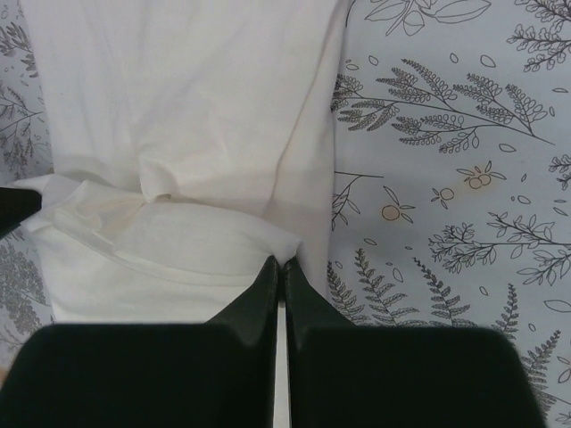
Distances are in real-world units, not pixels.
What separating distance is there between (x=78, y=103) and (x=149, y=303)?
5.90 inches

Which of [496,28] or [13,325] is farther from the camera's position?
[13,325]

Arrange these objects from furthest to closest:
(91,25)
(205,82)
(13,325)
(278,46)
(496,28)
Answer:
(13,325), (91,25), (205,82), (278,46), (496,28)

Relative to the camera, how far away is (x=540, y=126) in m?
0.142

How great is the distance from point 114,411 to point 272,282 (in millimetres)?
82

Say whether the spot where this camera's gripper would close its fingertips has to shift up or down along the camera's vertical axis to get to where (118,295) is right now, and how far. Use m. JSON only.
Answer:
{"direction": "down", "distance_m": 0.034}

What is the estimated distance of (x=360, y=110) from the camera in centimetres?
17.1

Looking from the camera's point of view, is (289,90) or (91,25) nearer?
(289,90)

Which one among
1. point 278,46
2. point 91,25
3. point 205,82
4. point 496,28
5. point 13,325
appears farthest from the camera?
point 13,325

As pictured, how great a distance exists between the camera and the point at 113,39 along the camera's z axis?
0.692 ft

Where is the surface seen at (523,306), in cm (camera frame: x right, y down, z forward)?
(11.0, 4.1, 16.0)

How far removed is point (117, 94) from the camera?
222 mm

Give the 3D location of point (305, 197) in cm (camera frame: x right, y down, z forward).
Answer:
(1.1, -1.1, 19.0)

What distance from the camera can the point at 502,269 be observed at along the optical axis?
6.31 inches

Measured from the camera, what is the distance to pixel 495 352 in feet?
0.105

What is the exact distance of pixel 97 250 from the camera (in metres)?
0.228

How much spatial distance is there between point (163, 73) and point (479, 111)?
6.53 inches

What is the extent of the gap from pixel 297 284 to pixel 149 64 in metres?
0.167

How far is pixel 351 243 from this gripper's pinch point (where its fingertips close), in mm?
55

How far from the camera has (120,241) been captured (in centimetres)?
22.2

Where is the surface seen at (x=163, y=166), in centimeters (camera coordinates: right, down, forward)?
(-7.3, -3.1, 21.0)

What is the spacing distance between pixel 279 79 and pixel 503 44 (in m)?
0.098

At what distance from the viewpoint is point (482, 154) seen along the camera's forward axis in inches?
6.02

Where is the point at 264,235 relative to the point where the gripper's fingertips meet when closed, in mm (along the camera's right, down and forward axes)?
(-9, -10, 27)

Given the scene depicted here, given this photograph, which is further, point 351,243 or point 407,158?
point 351,243

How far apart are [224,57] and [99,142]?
12.0 centimetres

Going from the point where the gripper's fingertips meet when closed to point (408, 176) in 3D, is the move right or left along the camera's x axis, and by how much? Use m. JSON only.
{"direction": "right", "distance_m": 0.060}
